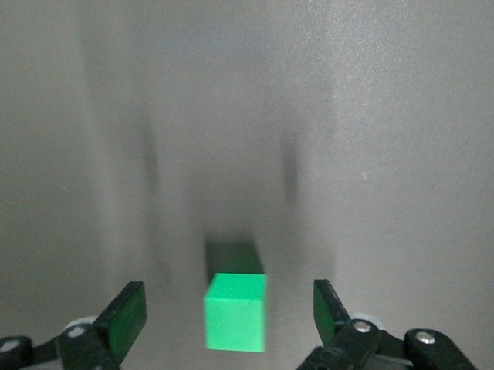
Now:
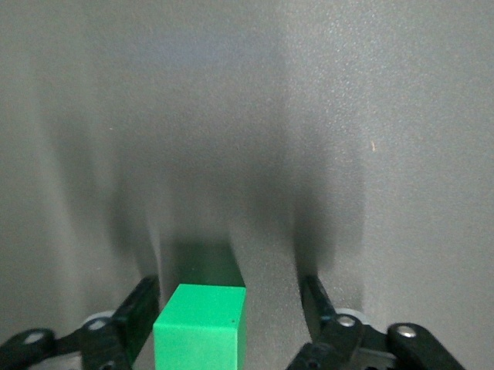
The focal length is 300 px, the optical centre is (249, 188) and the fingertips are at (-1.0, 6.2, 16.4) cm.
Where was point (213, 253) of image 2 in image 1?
[239, 249]
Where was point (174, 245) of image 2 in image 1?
[208, 243]
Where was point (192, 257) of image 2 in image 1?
[223, 253]
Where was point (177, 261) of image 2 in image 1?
[211, 256]
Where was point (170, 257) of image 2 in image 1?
[206, 253]
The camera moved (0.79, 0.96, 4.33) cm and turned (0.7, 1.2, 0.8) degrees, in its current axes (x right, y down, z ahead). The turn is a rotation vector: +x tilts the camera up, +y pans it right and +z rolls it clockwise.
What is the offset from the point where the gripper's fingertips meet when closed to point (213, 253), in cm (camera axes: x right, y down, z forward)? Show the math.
Same point in image 1: (239, 249)
Lens distortion: small
Without the rotation = (239, 249) rotated by (-0.7, -1.2, -0.8) degrees = (234, 253)
Shift in x = 234 - 213 = 21 px
Pixels from centre = 234 - 249 = -15 px
Depth = (focal length × move right - pixels from centre × move ahead) / shift = (300 × 0.79 - (-15) × 4.33) / 21 = (237 - (-64.95)) / 21 = 301.95 / 21 = 14.4 cm
Right of the camera = (x - centre x) × depth / focal length = (213 - 249) × 14.4 / 300 = -1.7 cm
Down from the camera = (y - centre y) × depth / focal length = (253 - 188) × 14.4 / 300 = 3.1 cm
Offset = (right, down, depth) - fingertips = (-1.7, 3.1, 14.4) - (-1.0, 6.2, 16.4) = (-0.7, -3.1, -2.0) cm
Would closing now pinch that exact spot? no
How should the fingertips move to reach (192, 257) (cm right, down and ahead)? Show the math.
Same point in image 1: (223, 253)
Lens distortion: small
Without the rotation = (223, 253) rotated by (-0.7, -1.2, -0.8) degrees = (218, 257)
Shift in x = 218 - 192 = 26 px
Pixels from centre = 218 - 249 = -31 px
Depth = (focal length × move right - pixels from centre × move ahead) / shift = (300 × 0.79 - (-31) × 4.33) / 26 = (237 - (-134.23)) / 26 = 371.23 / 26 = 14.3 cm
Right of the camera = (x - centre x) × depth / focal length = (192 - 249) × 14.3 / 300 = -2.7 cm
Down from the camera = (y - centre y) × depth / focal length = (257 - 188) × 14.3 / 300 = 3.3 cm
Offset = (right, down, depth) - fingertips = (-2.7, 3.3, 14.3) - (-1.0, 6.2, 16.4) = (-1.7, -2.9, -2.1) cm
Would closing now pinch that exact spot? no
